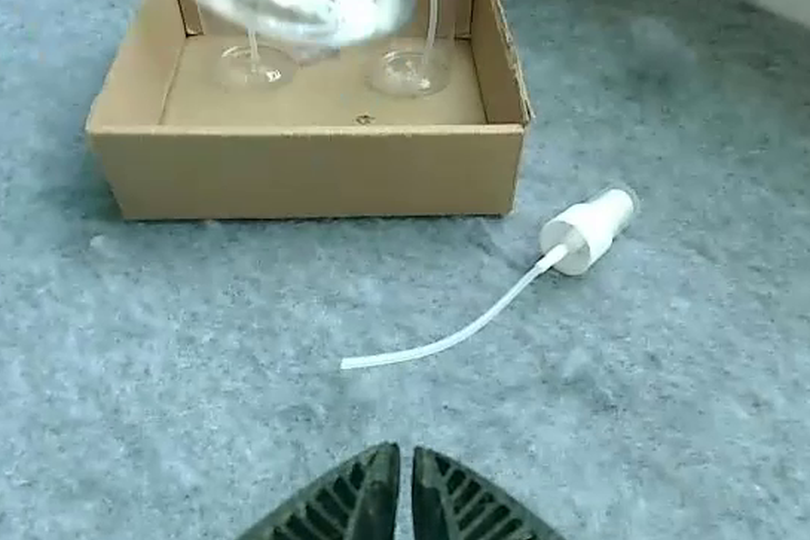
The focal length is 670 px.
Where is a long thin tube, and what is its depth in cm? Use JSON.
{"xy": [394, 357], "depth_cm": 22.6}
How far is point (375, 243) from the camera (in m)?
0.260
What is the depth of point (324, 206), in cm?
25.9
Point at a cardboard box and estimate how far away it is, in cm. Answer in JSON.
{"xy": [189, 149], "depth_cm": 23.2}
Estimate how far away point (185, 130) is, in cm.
22.7
